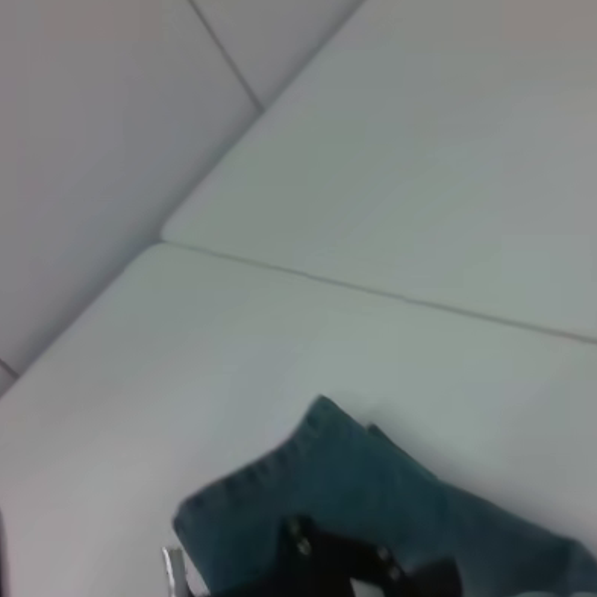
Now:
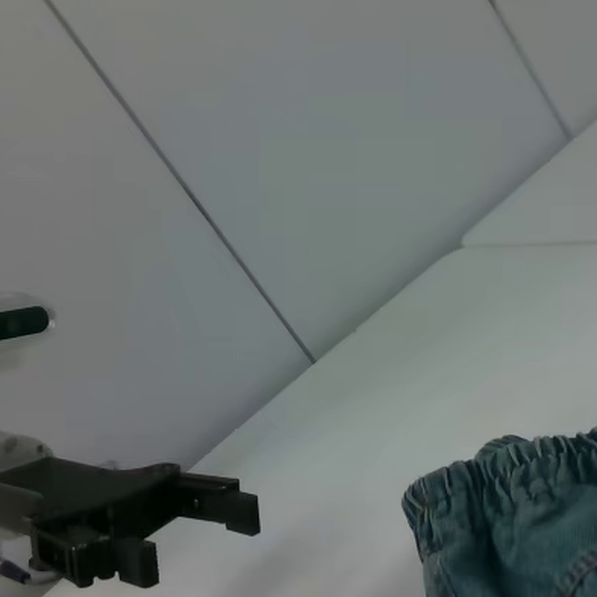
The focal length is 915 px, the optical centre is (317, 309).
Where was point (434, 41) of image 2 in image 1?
[114, 20]
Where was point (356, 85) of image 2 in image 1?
[32, 76]
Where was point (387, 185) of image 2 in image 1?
[78, 181]
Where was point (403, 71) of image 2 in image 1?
[83, 56]
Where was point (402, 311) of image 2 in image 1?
[108, 323]
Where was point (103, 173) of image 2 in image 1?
out of view
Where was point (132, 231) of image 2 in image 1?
out of view
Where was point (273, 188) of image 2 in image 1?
out of view
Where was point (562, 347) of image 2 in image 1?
[274, 415]
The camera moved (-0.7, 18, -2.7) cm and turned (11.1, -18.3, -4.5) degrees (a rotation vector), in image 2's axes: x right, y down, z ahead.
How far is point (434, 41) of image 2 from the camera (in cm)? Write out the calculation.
Match in image 1: (114, 20)
Lens distortion: small
Corrected for the turn = (114, 20) rotated by (-11.1, 18.3, 4.5) degrees = (428, 207)
Disparity in y = 207 - 41 = 166 px
Pixels from centre = 207 - 309 = -102 px
Depth = (focal length · move down - pixels from centre · move ahead) / disparity = (915 · 18 - (-102) · (-2.7)) / 166 = (16470 - 275.4) / 166 = 16194.6 / 166 = 97.6 cm
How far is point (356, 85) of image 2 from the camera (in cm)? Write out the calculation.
Match in image 1: (32, 76)
Lens distortion: small
Corrected for the turn = (32, 76) rotated by (-11.1, 18.3, 4.5) degrees = (348, 256)
Disparity in y = 256 - 85 = 171 px
Pixels from centre = 256 - 309 = -53 px
Depth = (focal length · move down - pixels from centre · move ahead) / disparity = (915 · 18 - (-53) · (-2.7)) / 171 = (16470 - 143.1) / 171 = 16326.9 / 171 = 95.5 cm
